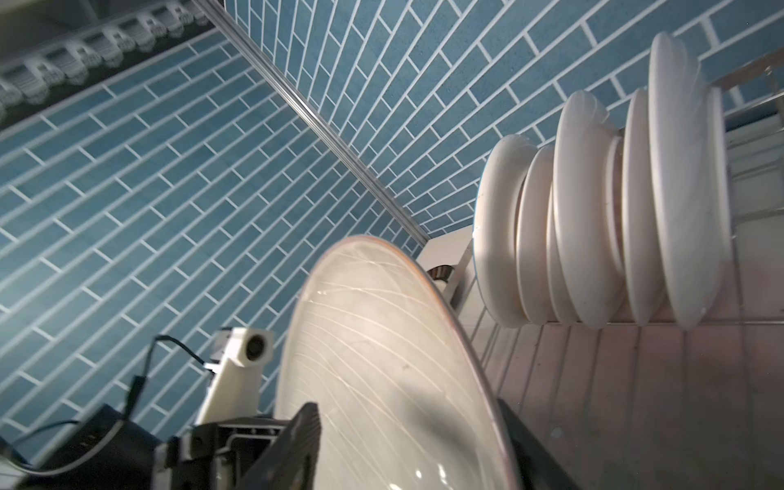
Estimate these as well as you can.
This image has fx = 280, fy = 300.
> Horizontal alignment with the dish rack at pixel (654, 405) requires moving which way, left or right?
Relative to the end effector, the dish rack at pixel (654, 405) falls on the right.
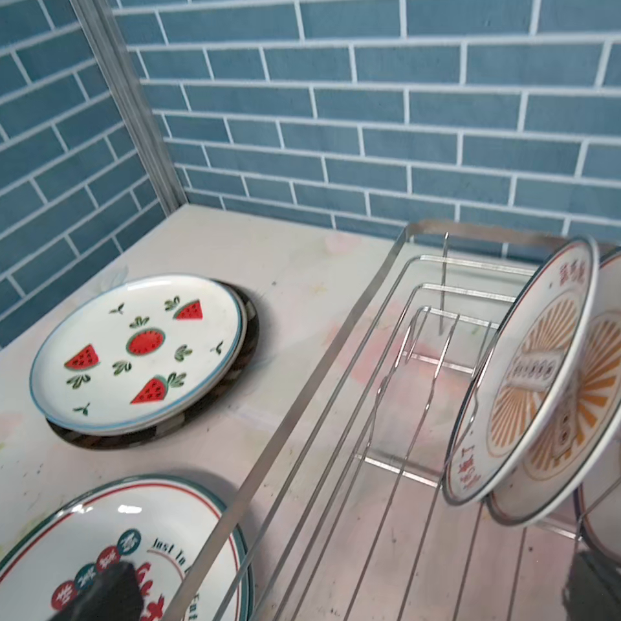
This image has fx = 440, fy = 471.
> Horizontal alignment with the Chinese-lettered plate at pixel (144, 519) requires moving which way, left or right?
Relative to the end effector, the Chinese-lettered plate at pixel (144, 519) falls on the left.
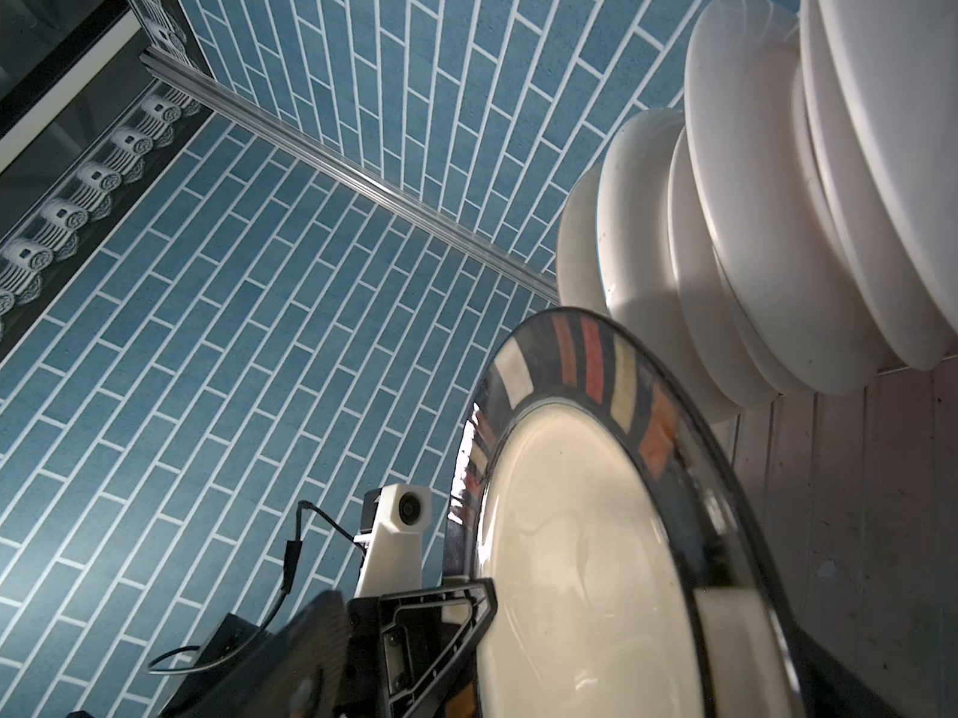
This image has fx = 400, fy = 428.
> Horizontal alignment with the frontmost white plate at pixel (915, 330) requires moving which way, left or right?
Relative to the end effector, the frontmost white plate at pixel (915, 330) falls on the right.
